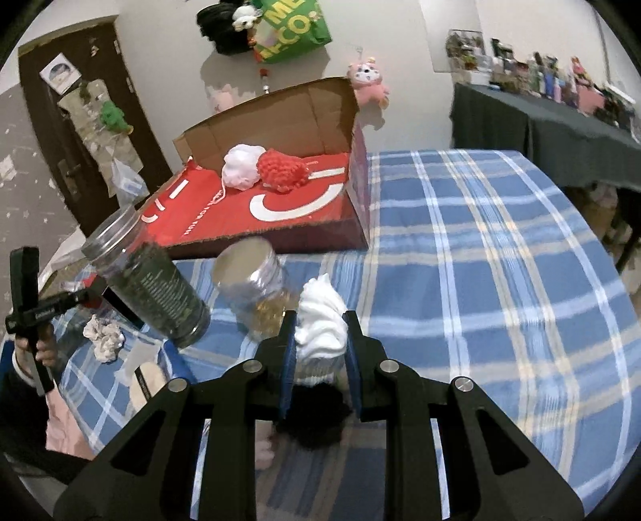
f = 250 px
Could a parallel gripper set to 3 centimeters close around the red knit? Reply YES or NO. NO
If I drew a straight line from the white soft puff at (239, 170) to the red knit at (283, 172), how long would it be? Use a full sentence. Taking depth into account, the white soft puff at (239, 170) and the red knit at (283, 172) are 9.8 centimeters apart.
How far does the red knit lie from the point of view of this shot? Use a full sentence. Looking through the camera, the red knit is about 32.6 centimeters away.
